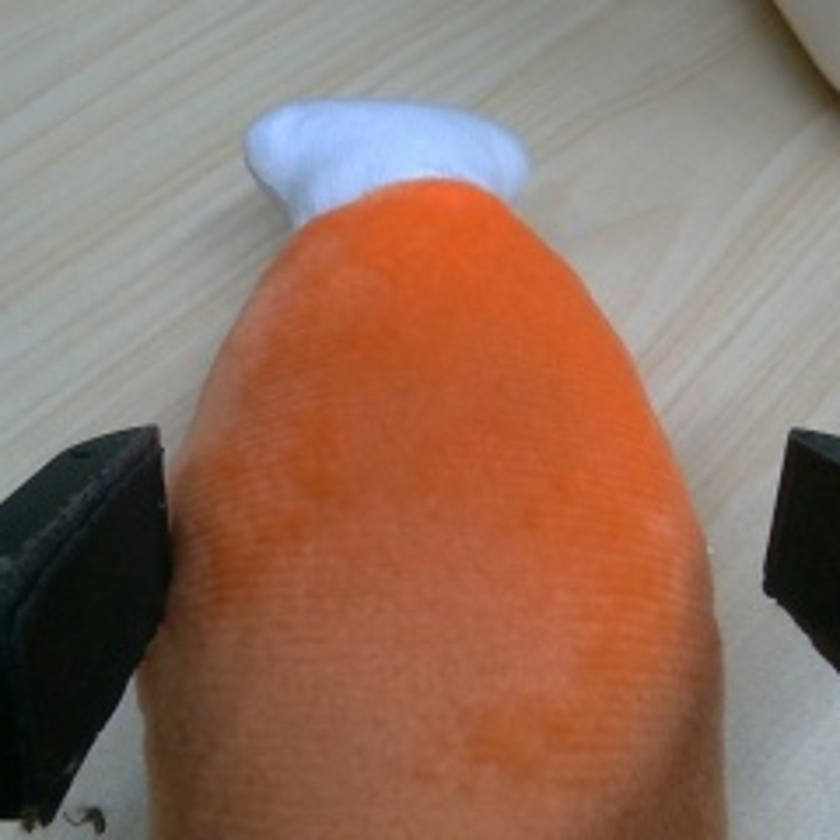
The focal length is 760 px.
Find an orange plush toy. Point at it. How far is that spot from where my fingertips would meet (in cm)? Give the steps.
Where the fingertips would meet: pixel (467, 470), depth ≈ 11.4 cm
Orange plush toy: pixel (432, 673), depth ≈ 7.7 cm
Forward = object depth − fingertip depth = 7.7 − 11.4 = -3.7 cm
Right of the fingertips ≈ -0.7 cm
Down from the fingertips ≈ 1.8 cm
Total distance = √(forward² + right² + down²) = √((-3.7)² + (-0.7)² + 1.8²) = 4.2 cm
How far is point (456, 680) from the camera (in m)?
0.077
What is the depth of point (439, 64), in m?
0.187
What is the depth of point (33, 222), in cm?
17.0
